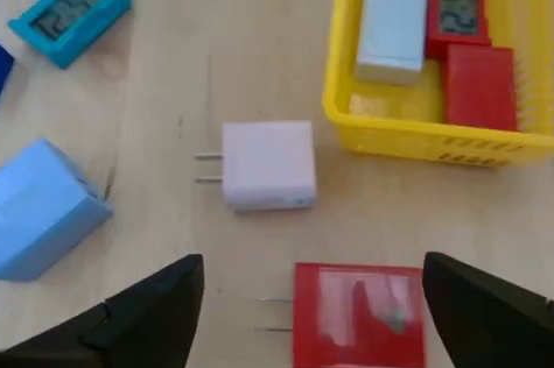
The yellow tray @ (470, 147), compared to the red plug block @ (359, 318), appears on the right side in the image.
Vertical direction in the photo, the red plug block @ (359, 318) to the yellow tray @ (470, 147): up.
